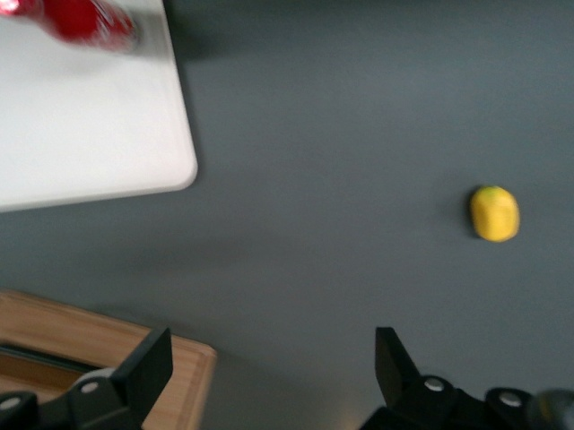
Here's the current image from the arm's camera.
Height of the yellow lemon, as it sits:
1.8 inches.
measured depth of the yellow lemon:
17.7 inches.
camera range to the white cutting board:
17.0 inches.
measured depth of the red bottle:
12.2 inches.
